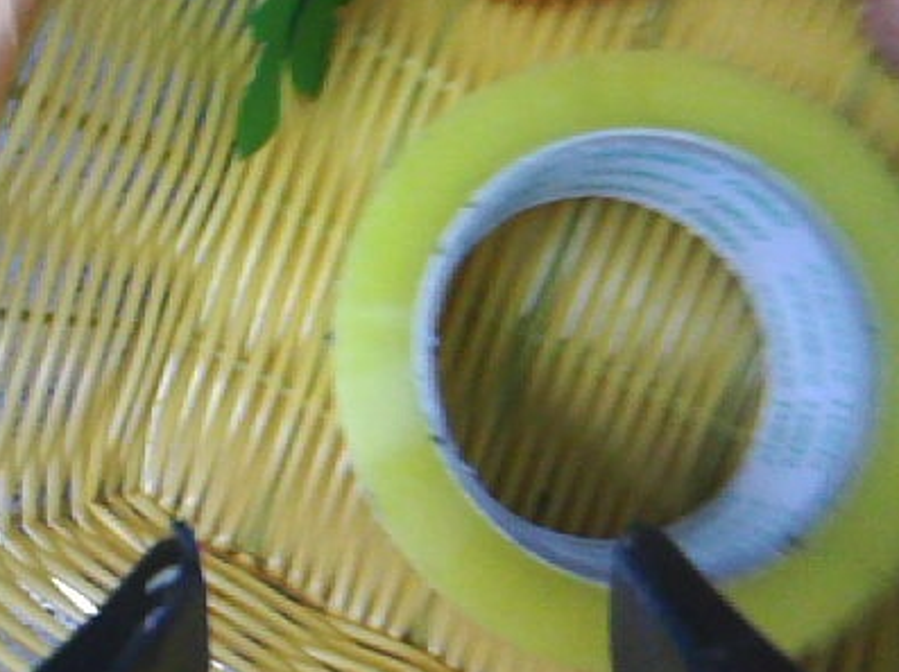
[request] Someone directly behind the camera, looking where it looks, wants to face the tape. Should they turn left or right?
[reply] Right.
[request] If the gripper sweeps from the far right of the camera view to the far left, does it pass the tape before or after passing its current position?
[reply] Before.
